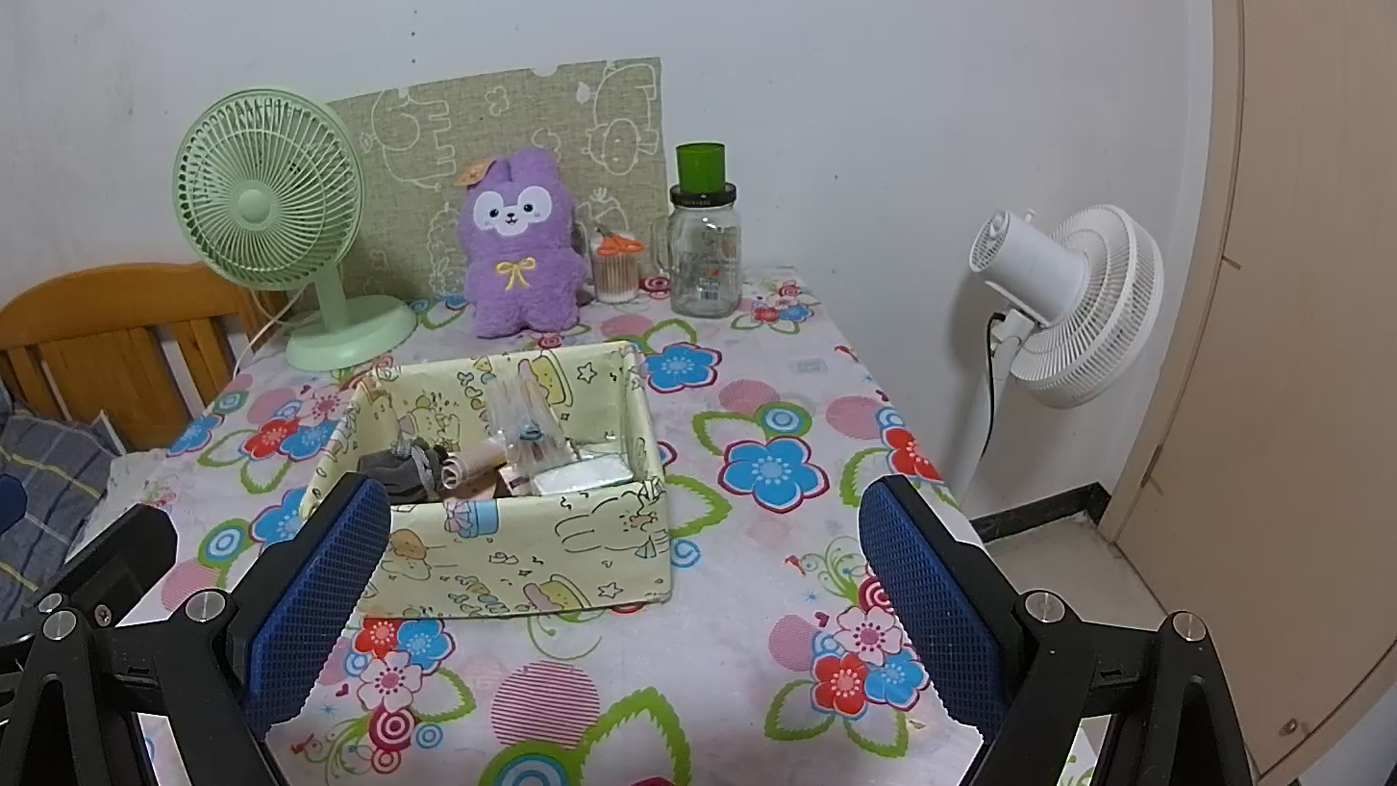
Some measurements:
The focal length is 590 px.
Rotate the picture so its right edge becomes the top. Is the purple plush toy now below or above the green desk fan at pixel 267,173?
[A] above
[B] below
[A]
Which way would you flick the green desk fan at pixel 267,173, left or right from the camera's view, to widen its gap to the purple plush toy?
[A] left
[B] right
[A]
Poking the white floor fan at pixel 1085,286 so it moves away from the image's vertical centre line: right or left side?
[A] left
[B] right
[A]
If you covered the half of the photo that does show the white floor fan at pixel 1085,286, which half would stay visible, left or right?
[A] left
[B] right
[A]
